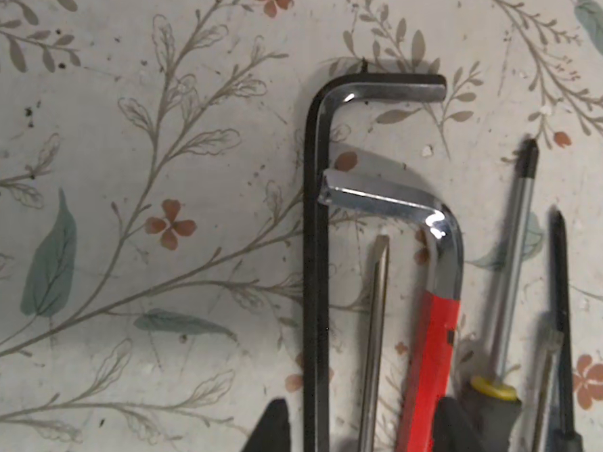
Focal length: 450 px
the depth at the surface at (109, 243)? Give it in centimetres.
15.1cm.
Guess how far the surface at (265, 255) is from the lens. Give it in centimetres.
15.0cm.
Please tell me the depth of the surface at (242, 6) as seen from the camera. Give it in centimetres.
14.6cm.
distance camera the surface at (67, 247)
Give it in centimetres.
15.2cm.
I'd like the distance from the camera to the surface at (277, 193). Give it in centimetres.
14.9cm.
